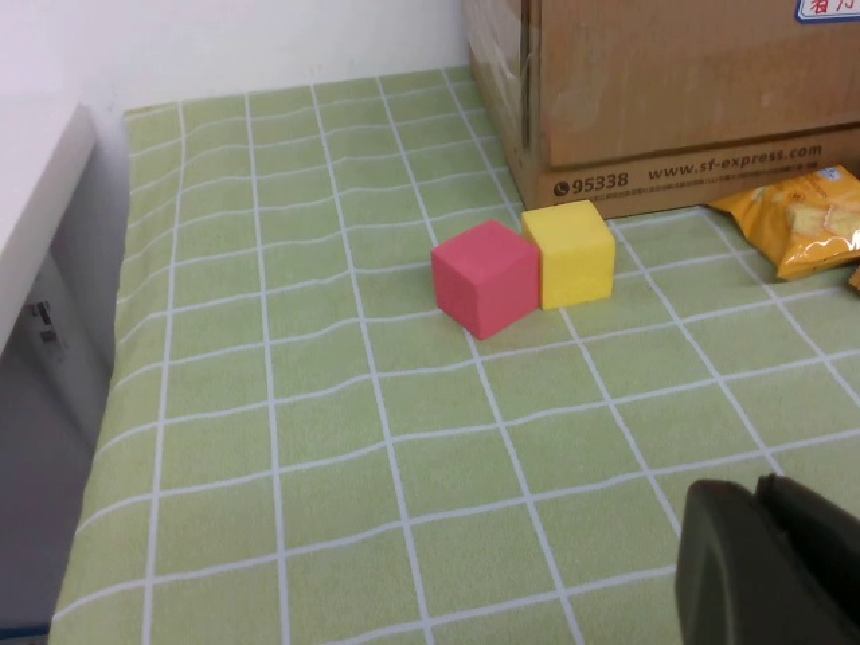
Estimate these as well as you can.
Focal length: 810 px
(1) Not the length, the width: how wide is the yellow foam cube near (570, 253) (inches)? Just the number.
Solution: 1.4
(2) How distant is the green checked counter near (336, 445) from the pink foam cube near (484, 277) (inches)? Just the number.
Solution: 4.0
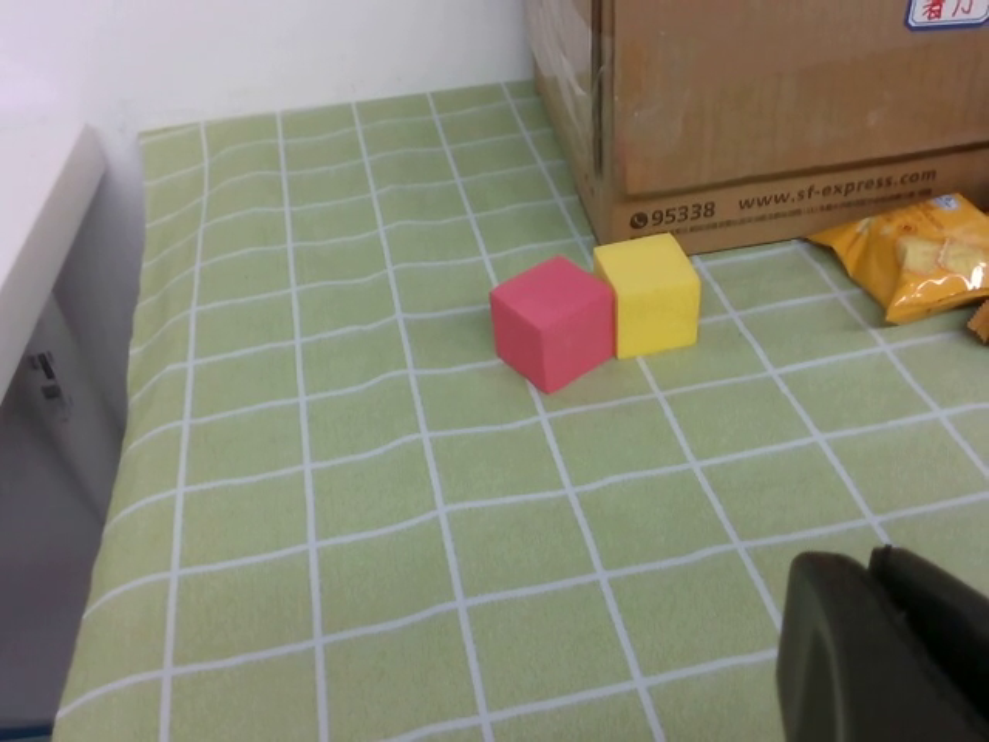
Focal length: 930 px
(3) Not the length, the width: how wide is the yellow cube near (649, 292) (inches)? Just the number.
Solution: 1.4
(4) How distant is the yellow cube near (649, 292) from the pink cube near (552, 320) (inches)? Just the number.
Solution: 1.8
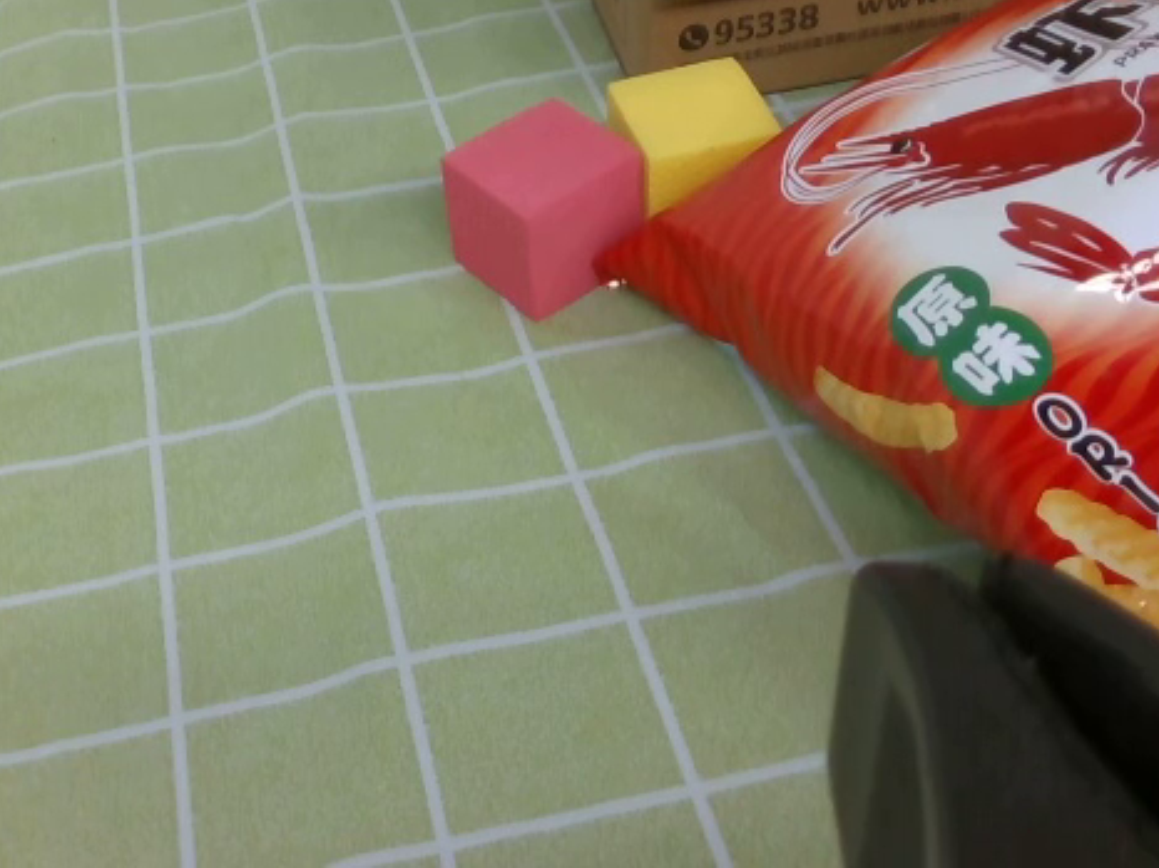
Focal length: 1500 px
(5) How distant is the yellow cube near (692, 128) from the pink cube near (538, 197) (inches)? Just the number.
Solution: 1.9
